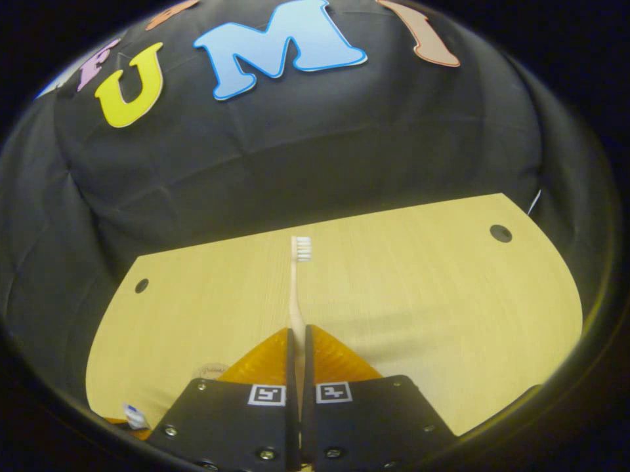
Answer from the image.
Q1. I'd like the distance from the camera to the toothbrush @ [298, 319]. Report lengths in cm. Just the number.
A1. 15.5

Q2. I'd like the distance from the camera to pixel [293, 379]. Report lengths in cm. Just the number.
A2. 7.8

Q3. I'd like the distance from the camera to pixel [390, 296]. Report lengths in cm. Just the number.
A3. 30.2

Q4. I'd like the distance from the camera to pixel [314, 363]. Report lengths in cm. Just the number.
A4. 9.3

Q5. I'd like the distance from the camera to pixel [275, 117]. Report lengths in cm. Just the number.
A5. 39.6

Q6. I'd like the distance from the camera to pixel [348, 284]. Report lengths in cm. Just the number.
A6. 34.1

